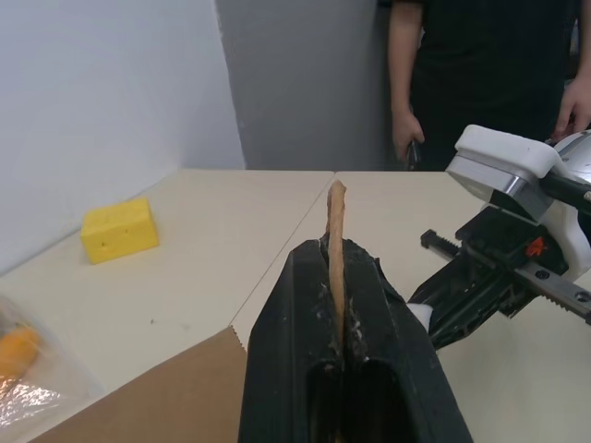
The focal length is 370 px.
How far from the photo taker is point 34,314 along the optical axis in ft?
1.459

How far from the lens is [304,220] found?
1.849 feet

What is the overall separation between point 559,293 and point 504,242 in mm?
32

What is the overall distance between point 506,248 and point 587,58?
0.975 metres

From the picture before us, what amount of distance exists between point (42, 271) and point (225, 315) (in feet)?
1.073

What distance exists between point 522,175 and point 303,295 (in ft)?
0.395

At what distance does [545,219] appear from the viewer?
17.0 centimetres

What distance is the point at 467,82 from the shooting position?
88.3cm

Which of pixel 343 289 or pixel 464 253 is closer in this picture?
pixel 343 289

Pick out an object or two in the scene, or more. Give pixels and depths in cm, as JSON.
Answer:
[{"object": "person", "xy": [479, 74], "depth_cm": 87.4}]

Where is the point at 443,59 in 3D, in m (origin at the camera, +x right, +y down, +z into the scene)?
(0.362, -0.401, 0.879)

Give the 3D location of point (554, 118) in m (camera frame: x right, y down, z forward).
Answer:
(0.647, -0.262, 0.896)

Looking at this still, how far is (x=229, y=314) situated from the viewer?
0.399 metres

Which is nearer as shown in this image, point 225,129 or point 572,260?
point 572,260

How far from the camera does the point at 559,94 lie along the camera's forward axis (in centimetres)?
88.3

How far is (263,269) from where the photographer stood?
467 millimetres

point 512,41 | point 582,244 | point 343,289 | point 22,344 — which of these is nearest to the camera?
point 343,289

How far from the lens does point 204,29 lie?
0.858 metres
